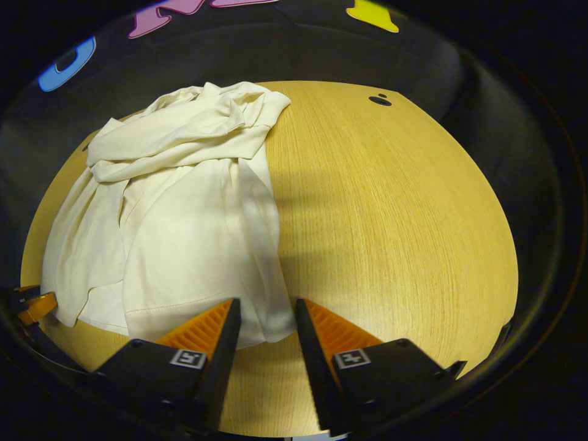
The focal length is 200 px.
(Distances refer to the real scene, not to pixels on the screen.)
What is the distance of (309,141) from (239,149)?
0.320ft

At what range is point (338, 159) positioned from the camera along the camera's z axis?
231 mm

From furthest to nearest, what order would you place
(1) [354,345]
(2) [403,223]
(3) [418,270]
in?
(2) [403,223] → (3) [418,270] → (1) [354,345]

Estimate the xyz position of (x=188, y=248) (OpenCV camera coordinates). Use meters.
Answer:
(-0.091, 0.028, 0.151)

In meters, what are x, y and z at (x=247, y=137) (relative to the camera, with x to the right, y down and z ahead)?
(-0.053, -0.117, 0.217)

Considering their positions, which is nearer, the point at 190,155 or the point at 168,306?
the point at 168,306

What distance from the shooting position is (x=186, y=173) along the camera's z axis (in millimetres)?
197

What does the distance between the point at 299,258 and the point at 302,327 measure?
68 millimetres

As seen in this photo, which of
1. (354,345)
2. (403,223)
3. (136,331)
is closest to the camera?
(354,345)

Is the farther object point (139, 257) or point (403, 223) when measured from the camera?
point (403, 223)

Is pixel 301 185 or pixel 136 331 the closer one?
pixel 136 331

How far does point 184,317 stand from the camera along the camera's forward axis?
0.120 m

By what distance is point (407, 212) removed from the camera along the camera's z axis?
0.632 ft

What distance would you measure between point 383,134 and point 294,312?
0.319 metres

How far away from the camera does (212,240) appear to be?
0.521 ft

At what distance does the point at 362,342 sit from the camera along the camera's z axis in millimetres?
82

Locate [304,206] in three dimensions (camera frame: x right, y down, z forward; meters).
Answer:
(0.010, -0.015, 0.192)

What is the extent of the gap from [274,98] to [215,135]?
185 millimetres

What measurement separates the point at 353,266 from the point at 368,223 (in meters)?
0.052

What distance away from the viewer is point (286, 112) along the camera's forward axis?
300 millimetres

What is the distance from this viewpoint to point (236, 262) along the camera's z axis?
15.3cm

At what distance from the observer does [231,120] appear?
202 mm

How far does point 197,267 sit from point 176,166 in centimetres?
15.3
